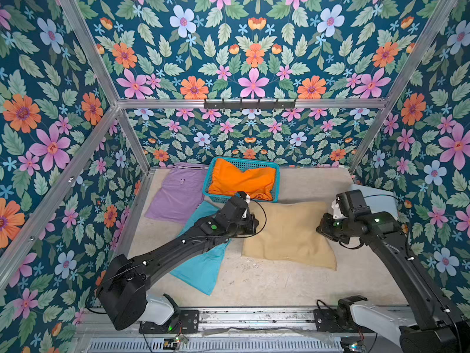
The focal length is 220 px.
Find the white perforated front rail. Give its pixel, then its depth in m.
(226, 345), 0.713 m
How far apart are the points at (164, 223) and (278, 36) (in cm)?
90.6
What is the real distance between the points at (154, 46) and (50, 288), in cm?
87.2
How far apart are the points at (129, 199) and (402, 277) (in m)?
1.128
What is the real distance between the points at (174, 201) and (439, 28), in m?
1.212
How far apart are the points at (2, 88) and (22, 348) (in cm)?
66.2
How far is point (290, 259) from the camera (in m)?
0.769
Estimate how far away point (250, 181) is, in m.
1.109
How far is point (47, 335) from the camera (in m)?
0.637
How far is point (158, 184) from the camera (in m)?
1.156
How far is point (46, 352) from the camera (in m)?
0.631
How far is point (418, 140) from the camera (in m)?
0.821
